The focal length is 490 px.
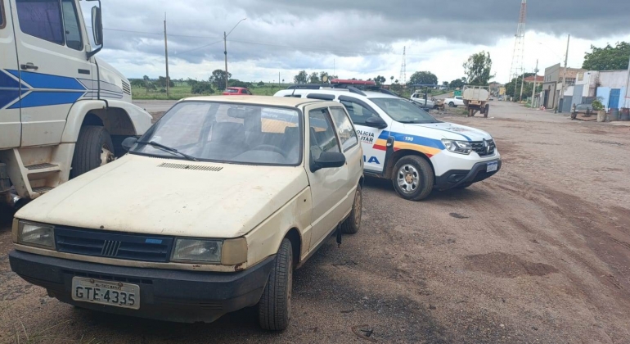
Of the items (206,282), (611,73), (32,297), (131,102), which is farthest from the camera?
(611,73)

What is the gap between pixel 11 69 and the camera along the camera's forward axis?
4.80m

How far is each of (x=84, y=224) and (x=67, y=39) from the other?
3.82 meters

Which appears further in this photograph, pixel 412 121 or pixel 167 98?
pixel 167 98

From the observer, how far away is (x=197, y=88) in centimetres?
5572

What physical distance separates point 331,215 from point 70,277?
7.59ft

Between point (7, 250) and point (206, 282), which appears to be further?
point (7, 250)

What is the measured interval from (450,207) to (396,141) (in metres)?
1.36

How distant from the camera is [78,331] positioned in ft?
11.0

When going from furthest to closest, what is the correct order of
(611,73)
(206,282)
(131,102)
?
1. (611,73)
2. (131,102)
3. (206,282)

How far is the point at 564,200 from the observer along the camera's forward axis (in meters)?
8.35

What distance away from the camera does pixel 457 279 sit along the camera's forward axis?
468cm

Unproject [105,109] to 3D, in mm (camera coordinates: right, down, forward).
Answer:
(-2821, -845, 6613)

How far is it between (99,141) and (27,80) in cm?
130

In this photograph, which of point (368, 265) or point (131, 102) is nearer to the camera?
point (368, 265)

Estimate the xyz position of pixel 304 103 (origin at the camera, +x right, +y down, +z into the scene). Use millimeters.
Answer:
(-97, -650, 4660)

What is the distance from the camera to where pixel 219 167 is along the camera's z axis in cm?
379

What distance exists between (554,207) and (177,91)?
205 feet

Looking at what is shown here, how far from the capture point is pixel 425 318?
151 inches

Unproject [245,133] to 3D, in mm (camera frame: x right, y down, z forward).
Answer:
(-596, -328, 4223)

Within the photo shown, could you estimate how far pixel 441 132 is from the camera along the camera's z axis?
25.6 ft

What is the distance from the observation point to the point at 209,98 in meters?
4.67

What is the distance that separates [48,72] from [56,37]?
0.55m
